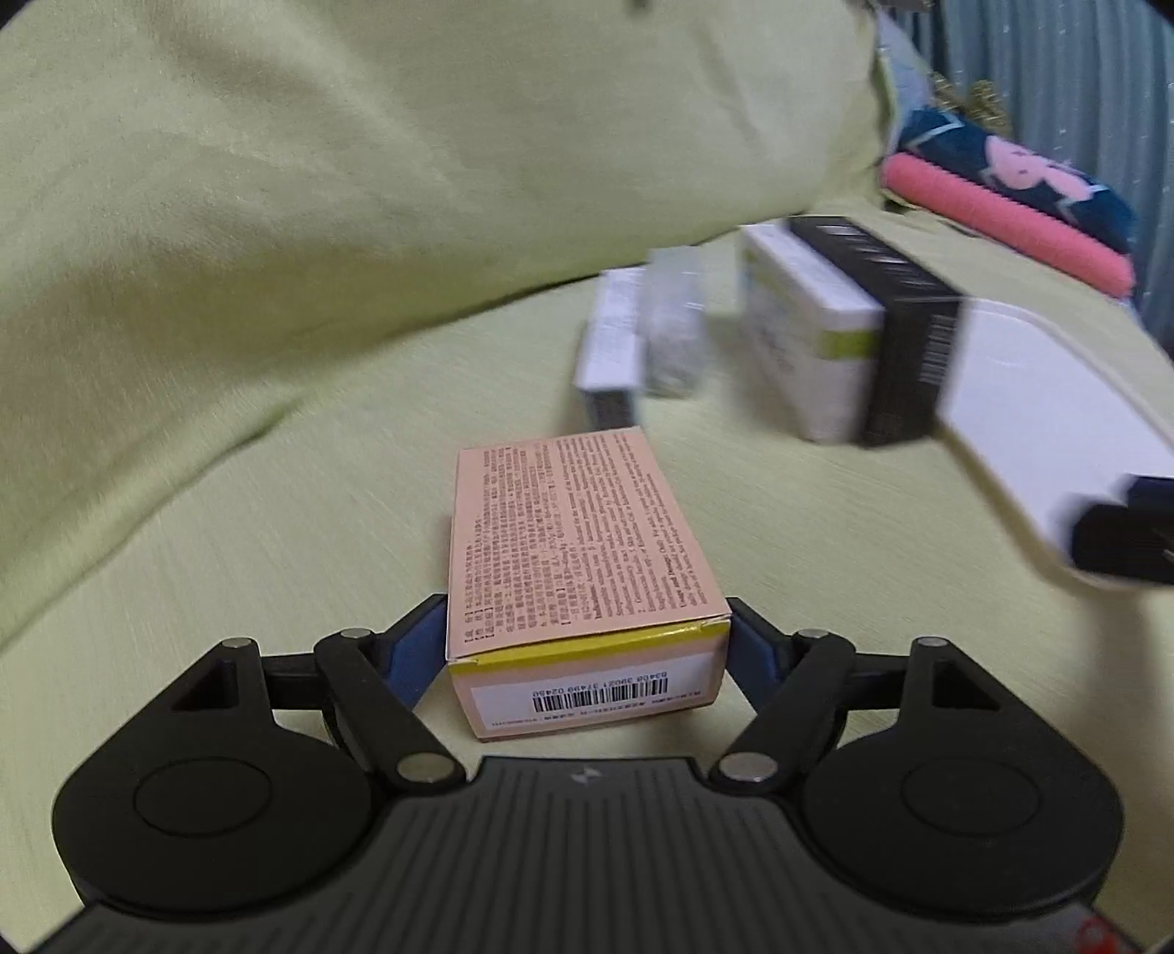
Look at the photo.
Need depth of the orange box at (588, 610) from the camera.
0.129 metres.

The orange box at (588, 610) is how far from the black box at (919, 303)?
0.184 metres.

In the real world, how wide is the orange box at (588, 610)?
0.066 metres.

